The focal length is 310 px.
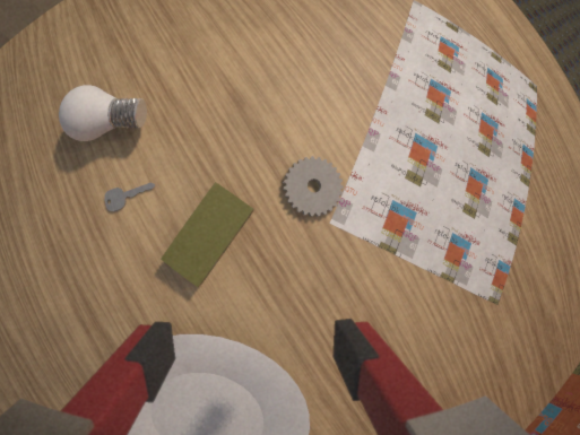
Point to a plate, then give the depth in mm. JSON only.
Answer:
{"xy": [221, 410], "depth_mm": 232}

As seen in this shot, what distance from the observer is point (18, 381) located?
209 mm

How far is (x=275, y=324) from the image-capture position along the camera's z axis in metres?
0.247

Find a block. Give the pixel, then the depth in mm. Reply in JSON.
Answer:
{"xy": [207, 234], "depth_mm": 228}

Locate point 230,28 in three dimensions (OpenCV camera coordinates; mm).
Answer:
(-57, -188, 265)

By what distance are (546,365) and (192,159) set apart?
0.488m

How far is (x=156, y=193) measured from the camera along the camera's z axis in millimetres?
245

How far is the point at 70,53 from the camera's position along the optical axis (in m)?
0.244

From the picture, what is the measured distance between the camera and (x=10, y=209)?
0.225 meters

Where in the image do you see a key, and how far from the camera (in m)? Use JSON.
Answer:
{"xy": [121, 196], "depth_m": 0.238}

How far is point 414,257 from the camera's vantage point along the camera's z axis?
265 mm

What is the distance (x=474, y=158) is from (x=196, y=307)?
30.4 centimetres

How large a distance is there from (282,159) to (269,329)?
143mm

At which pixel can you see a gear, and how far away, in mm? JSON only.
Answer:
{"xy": [304, 194], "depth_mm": 251}

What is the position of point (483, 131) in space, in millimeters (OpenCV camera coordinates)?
(214, -89, 286)

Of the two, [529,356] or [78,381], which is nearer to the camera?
[78,381]

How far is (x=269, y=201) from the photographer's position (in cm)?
25.5

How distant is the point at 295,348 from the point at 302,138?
0.591 feet

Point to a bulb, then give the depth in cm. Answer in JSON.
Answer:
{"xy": [98, 113], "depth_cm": 20.5}

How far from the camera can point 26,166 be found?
0.230 metres
